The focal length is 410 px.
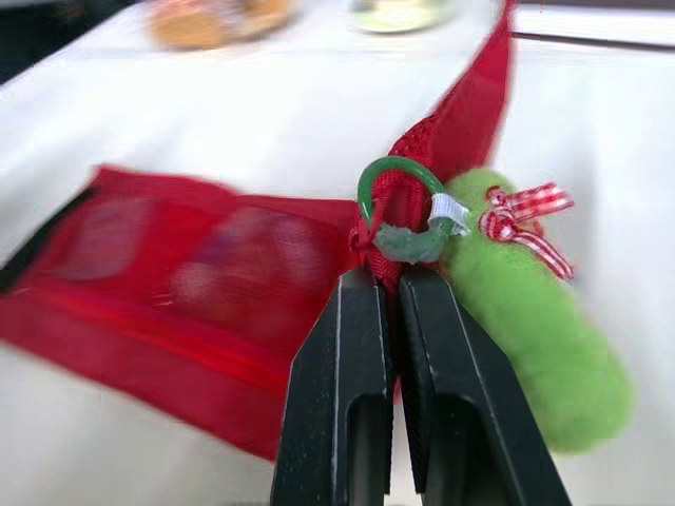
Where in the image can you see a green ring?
(396, 200)

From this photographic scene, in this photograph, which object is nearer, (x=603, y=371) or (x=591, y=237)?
(x=603, y=371)

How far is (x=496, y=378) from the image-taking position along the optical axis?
0.060 metres

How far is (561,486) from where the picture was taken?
5.2 cm

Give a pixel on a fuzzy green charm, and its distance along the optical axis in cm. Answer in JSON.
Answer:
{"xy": [526, 328], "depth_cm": 8.8}

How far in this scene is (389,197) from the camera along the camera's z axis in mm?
98

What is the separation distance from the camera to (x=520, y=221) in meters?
0.101

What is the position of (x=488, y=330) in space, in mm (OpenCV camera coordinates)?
(32, 17, 89)

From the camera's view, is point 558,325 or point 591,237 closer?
point 558,325

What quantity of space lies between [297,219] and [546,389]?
0.201m

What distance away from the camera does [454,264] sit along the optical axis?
0.097 metres

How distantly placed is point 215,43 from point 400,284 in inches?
23.14

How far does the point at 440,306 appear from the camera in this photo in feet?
0.238

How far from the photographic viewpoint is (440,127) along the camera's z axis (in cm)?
11.3

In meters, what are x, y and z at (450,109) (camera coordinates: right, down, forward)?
(0.032, -0.041, 0.117)

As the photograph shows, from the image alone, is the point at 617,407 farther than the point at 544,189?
No

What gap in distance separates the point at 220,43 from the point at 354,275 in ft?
1.913

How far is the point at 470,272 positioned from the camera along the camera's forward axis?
3.75 inches

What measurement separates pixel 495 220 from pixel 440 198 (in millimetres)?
15
